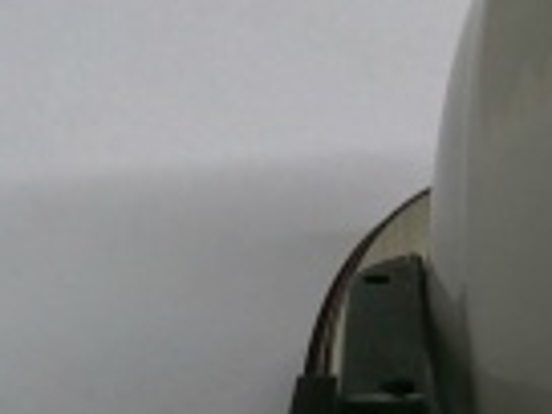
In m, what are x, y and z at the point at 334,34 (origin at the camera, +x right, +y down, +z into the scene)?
(0.021, -0.058, 0.305)

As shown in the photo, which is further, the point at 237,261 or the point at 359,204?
the point at 359,204

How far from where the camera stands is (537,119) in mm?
78

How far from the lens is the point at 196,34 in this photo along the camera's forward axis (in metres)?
0.276

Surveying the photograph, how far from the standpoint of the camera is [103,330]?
197 millimetres

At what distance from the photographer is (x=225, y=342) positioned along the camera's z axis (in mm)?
206

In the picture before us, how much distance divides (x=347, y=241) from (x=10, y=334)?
9.4 cm

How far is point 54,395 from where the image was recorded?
0.183 meters

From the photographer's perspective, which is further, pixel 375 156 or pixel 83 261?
pixel 375 156

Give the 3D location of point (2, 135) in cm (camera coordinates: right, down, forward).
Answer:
(-6.4, -1.6, 22.2)

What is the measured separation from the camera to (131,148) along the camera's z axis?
0.773ft

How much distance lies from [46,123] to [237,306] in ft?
0.217

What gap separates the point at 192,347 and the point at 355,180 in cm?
8.3

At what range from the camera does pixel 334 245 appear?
0.242m

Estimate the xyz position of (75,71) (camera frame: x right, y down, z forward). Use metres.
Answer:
(-0.052, -0.035, 0.246)

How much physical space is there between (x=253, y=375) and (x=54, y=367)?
0.144 feet

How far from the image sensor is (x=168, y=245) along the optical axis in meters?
0.220

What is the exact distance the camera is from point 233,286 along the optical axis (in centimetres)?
21.9

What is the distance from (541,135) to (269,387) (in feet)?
0.450

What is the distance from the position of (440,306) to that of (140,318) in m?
0.122

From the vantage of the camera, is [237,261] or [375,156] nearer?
[237,261]
